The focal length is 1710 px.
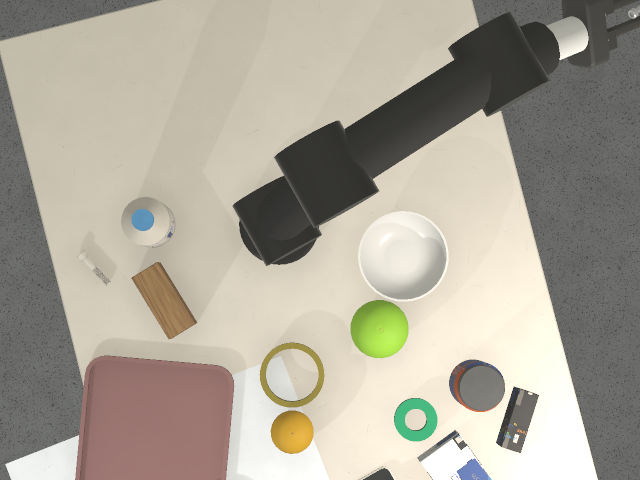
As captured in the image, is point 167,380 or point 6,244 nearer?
point 167,380

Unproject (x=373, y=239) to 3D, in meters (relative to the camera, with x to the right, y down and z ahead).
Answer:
(0.077, -0.001, 2.465)

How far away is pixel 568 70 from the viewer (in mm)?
3203

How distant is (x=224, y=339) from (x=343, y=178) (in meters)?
0.589

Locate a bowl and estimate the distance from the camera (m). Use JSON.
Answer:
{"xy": [403, 256], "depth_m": 2.477}

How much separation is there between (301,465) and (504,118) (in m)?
0.988

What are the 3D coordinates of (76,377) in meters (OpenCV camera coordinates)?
(-0.452, 0.255, 3.180)

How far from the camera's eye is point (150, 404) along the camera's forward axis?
2.469m

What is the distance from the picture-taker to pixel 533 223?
3.192 m

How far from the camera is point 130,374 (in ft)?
8.105

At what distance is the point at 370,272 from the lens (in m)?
2.460

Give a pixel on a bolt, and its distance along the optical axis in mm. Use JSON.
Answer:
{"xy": [93, 267], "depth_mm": 2467}

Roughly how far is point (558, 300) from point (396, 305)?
82.3 cm

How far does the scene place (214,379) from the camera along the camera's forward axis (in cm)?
247.0

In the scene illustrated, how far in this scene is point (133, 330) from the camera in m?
2.476

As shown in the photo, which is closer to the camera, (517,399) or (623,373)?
(517,399)

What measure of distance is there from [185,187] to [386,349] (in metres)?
0.377

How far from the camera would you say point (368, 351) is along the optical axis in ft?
7.926
